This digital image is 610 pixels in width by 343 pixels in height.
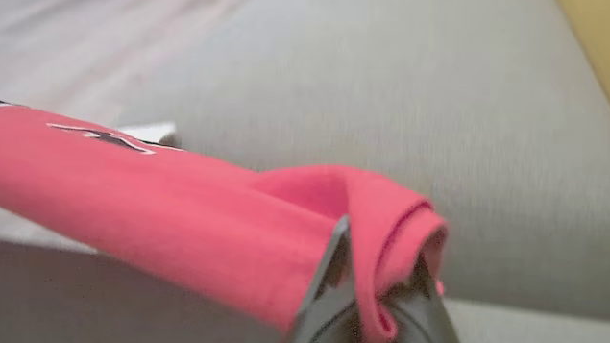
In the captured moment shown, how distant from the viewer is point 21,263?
11.38 inches

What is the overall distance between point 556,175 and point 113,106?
104.8cm

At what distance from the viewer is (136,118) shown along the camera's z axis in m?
0.493

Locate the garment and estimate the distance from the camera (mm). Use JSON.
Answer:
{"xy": [136, 209], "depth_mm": 143}

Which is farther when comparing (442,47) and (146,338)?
(442,47)

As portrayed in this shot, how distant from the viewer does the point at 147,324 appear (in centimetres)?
25.0

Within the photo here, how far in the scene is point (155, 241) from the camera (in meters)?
0.137

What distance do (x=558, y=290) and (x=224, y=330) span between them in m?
0.301

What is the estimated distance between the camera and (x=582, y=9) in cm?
78.6

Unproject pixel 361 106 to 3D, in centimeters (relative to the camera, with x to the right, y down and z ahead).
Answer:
(5.7, -6.4, 46.9)

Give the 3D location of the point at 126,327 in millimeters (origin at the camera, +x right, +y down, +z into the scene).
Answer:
(-89, 79, 250)

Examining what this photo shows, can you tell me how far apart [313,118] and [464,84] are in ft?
0.584

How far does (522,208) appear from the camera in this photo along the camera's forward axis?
1.264ft

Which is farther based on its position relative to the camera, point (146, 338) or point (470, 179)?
point (470, 179)

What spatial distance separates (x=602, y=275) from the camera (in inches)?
15.14

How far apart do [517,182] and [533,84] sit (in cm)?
18.6

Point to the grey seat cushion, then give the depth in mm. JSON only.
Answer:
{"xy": [425, 55], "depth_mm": 556}

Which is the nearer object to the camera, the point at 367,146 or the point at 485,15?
the point at 367,146

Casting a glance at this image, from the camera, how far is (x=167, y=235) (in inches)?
5.38
